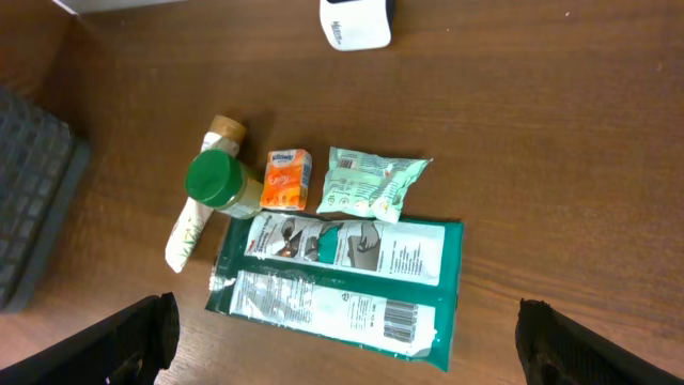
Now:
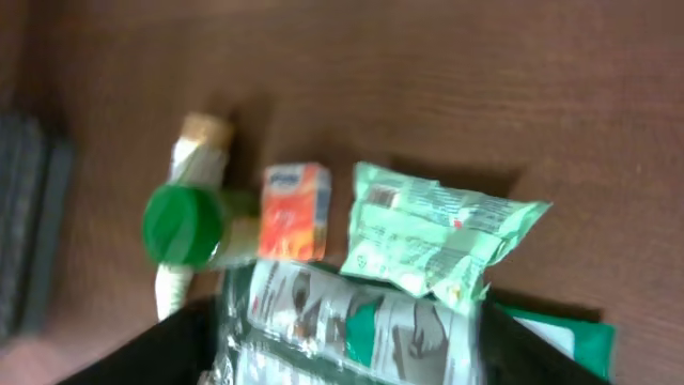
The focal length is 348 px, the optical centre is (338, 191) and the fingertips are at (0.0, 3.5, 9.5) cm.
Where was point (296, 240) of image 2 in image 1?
[288, 193]
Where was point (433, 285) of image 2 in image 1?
[372, 204]
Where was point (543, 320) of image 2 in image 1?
[430, 223]
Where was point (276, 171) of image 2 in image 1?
[276, 153]
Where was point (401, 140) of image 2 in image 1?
[357, 138]
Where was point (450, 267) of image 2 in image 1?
[382, 192]
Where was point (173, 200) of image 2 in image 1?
[215, 157]
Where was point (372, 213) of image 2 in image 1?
[339, 172]
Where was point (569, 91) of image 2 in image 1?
[445, 113]
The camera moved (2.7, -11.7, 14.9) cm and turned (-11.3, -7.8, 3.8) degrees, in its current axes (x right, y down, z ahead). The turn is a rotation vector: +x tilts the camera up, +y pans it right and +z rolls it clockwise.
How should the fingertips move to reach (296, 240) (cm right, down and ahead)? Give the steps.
In image 1: (288, 193)
Lens distortion: small
With the camera's turn undone = (288, 193) rotated by (11.3, 7.8, -3.8) degrees = (333, 126)
Disparity in y = 126 - 240 = -114 px
Pixels from centre = 126 - 191 = -65 px
Depth = (focal length * move down - pixels from centre * move ahead) / disparity = (348 * (-11.7) - (-65) * 14.9) / (-114) = (-4071.6 - (-968.5)) / (-114) = -3103.1 / (-114) = 27.2 cm
Right of the camera = (x - centre x) * depth / focal length = (296 - 338) * 27.2 / 348 = -3.3 cm
Down from the camera = (y - centre y) * depth / focal length = (240 - 191) * 27.2 / 348 = 3.8 cm
From the fingertips = (right, down, depth) - fingertips = (-3.3, 3.8, 27.2) - (0.0, 3.5, 9.5) = (-3.3, 0.3, 17.7) cm
Between the fingers? no
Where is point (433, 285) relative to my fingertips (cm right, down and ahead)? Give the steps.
In image 1: (372, 204)
Lens distortion: small
With the camera's turn undone = (372, 204) rotated by (11.3, 7.8, -3.8) degrees = (420, 130)
Disparity in y = 130 - 285 = -155 px
Pixels from centre = 130 - 191 = -61 px
Depth = (focal length * move down - pixels from centre * move ahead) / disparity = (348 * (-11.7) - (-61) * 14.9) / (-155) = (-4071.6 - (-908.9)) / (-155) = -3162.7 / (-155) = 20.4 cm
Right of the camera = (x - centre x) * depth / focal length = (433 - 338) * 20.4 / 348 = 5.6 cm
Down from the camera = (y - centre y) * depth / focal length = (285 - 191) * 20.4 / 348 = 5.5 cm
From the fingertips = (right, down, depth) - fingertips = (5.6, 5.5, 20.4) - (0.0, 3.5, 9.5) = (5.6, 2.0, 10.9) cm
Between the fingers? no
